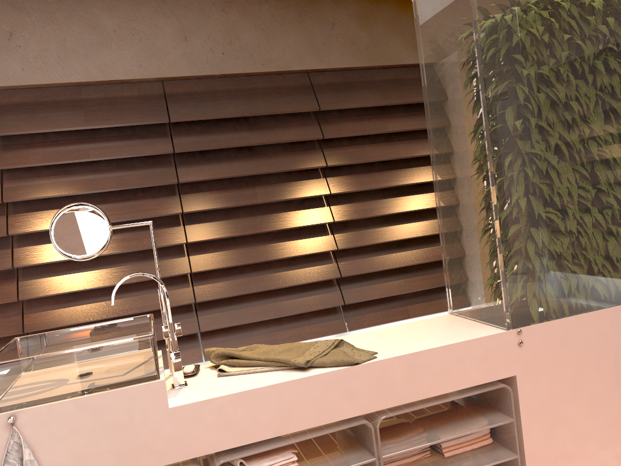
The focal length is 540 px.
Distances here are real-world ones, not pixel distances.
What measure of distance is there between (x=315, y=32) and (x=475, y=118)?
7.26 ft

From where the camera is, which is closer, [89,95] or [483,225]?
[483,225]

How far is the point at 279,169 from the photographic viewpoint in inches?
139

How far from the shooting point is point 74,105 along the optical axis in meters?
3.23

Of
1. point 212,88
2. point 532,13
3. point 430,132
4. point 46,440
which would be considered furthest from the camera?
point 212,88

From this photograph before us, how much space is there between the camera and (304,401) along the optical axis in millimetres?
1547

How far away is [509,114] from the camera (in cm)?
173

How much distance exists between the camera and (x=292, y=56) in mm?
3614

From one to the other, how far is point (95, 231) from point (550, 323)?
152 cm

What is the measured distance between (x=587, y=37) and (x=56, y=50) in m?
2.84

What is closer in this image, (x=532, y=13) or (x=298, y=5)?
(x=532, y=13)

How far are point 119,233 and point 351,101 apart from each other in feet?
5.76

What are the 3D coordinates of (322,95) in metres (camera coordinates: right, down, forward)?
(0.08, -0.93, 3.65)

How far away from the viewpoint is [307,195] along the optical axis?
358 centimetres

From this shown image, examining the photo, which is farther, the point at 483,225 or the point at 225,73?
the point at 225,73

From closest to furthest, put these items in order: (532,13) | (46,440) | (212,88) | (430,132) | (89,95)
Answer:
(46,440)
(532,13)
(430,132)
(89,95)
(212,88)

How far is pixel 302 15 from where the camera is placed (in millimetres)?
3630

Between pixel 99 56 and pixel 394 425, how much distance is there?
8.96ft

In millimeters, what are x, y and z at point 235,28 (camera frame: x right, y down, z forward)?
(-487, -1331, 3499)

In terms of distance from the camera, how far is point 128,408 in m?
1.41

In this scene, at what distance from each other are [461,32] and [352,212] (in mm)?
2026

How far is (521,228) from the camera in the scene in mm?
1752

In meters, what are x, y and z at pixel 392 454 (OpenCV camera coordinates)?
(0.25, 0.67, 1.63)
